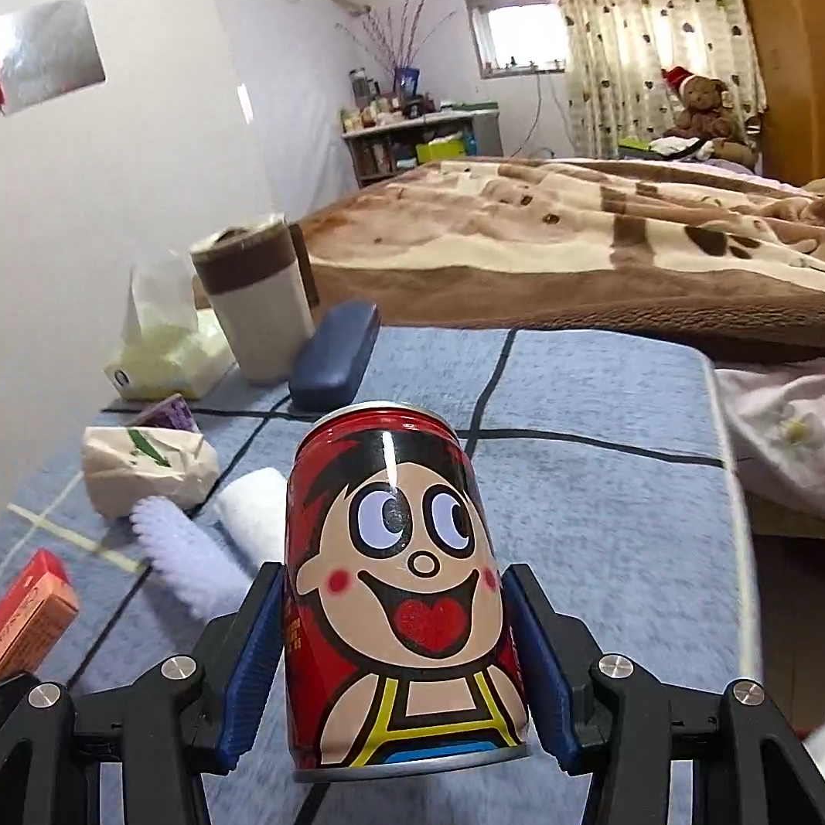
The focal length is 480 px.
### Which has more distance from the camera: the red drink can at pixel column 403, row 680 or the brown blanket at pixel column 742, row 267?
The brown blanket.

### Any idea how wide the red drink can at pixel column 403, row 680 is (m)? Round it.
0.05 metres.

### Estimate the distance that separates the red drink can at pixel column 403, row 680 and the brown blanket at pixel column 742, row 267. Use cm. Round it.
74 centimetres.

